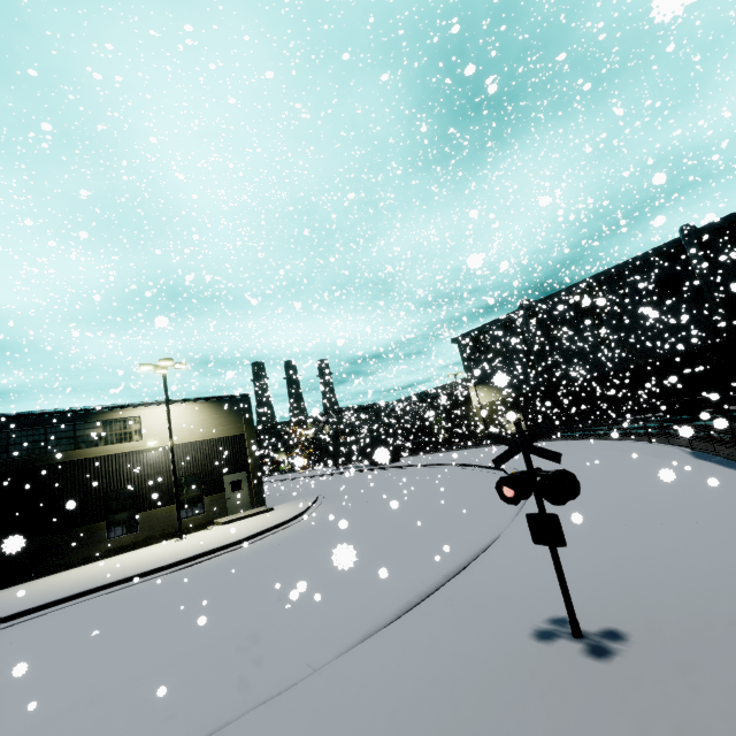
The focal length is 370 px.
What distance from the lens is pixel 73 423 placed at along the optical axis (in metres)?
20.2

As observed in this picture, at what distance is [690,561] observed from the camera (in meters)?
6.05

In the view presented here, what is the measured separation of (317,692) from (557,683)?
2842 millimetres

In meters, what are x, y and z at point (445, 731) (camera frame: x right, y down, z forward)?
(0.77, 3.60, 3.64)

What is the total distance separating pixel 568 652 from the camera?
4457mm

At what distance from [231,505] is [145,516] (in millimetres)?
4797

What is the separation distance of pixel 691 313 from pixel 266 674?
148ft

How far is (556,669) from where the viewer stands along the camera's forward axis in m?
4.21

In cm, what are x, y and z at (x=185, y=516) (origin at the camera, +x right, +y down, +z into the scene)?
(-1094, 893, 2208)

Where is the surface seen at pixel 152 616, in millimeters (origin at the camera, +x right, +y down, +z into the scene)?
(-5493, 6343, 9375)

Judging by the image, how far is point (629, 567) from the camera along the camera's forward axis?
6.29 meters

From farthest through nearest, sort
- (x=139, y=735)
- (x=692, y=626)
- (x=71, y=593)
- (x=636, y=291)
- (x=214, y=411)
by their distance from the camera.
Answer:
(x=636, y=291) > (x=214, y=411) > (x=71, y=593) > (x=139, y=735) > (x=692, y=626)

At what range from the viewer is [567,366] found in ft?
146

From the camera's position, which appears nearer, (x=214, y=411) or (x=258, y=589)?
(x=258, y=589)

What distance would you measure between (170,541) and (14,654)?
1270 cm

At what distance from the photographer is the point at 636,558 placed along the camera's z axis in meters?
6.57

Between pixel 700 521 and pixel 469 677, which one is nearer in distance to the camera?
pixel 469 677

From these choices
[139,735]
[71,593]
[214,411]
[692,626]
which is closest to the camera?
[692,626]

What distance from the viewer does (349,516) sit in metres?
17.4

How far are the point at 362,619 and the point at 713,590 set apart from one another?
5516mm

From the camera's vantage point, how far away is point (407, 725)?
383 centimetres

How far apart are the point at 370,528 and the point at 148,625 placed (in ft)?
24.9

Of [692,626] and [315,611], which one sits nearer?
[692,626]
